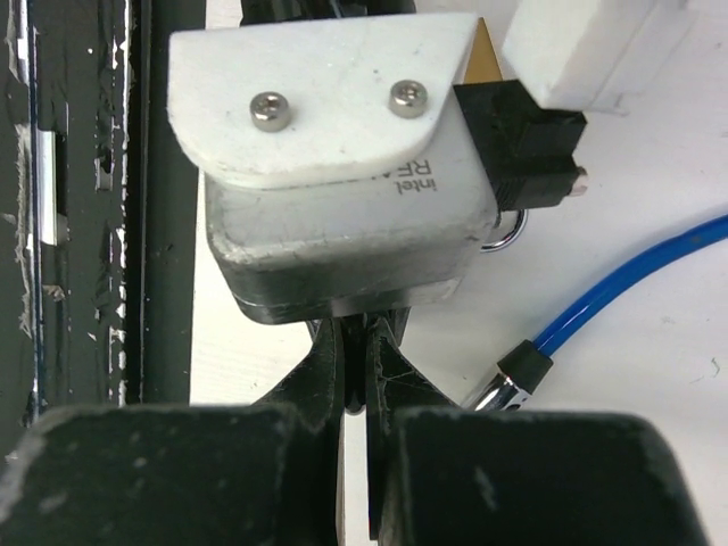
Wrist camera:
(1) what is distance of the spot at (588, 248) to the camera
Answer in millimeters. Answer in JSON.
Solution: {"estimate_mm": 243}
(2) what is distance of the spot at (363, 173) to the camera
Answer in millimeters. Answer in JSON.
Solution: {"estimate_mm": 64}
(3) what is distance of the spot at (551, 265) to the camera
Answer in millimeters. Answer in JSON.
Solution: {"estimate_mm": 247}
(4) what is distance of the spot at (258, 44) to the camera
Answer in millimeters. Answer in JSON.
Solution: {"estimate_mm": 69}
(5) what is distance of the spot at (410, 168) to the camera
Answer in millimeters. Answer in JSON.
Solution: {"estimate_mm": 66}
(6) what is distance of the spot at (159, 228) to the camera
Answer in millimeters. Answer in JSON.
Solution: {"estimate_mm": 291}
